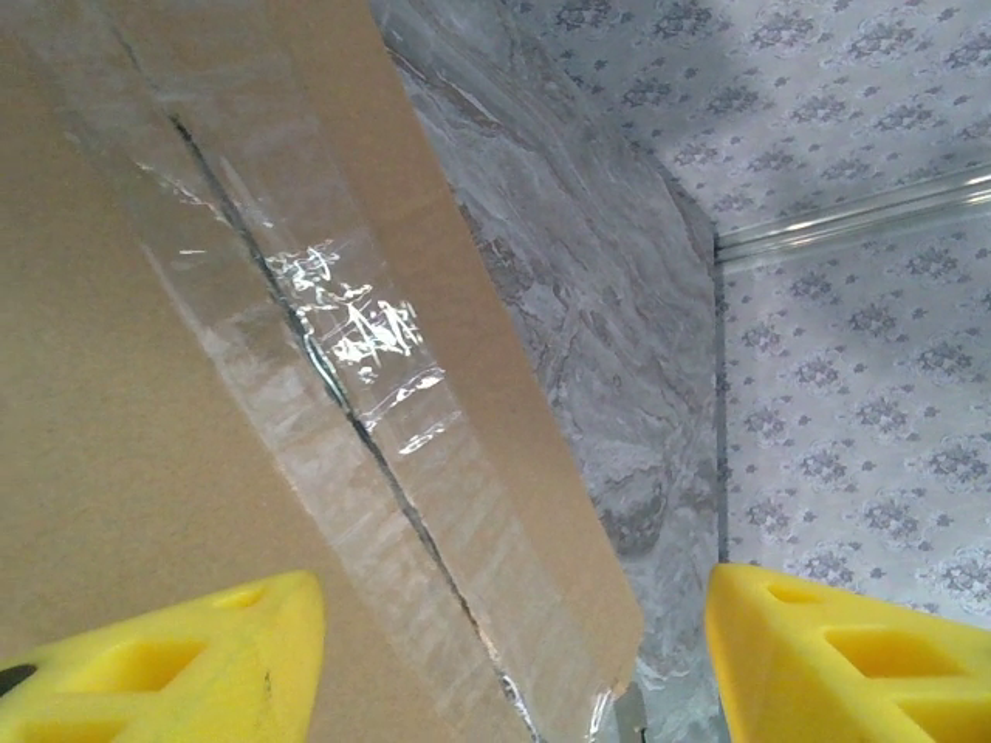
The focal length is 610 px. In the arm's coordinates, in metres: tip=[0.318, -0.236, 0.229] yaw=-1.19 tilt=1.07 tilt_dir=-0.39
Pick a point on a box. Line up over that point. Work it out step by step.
Box: at (267, 372)
Going straight down, the gripper lands at: (333, 580)
Gap right in the picture ~ -0.019 m
Gap up in the picture ~ 0.040 m
Picture right, in the arm's axes = (cos(yaw), sin(yaw)) = (cos(-1.19), sin(-1.19)) = (0.372, -0.928)
Picture up, in the arm's axes = (-sin(yaw), cos(yaw)) = (0.928, 0.372)
Move = gap right * picture right + gap up * picture up = -0.019 * (0.372, -0.928) + 0.040 * (0.928, 0.372) = (0.030, 0.033) m
Target = tip + move = (0.318, -0.236) + (0.030, 0.033) = (0.348, -0.203) m
Length of the move = sqrt(0.030**2 + 0.033**2) = 0.045 m
Lined up before the move (within 0.02 m)? 0.045 >= 0.02, so no
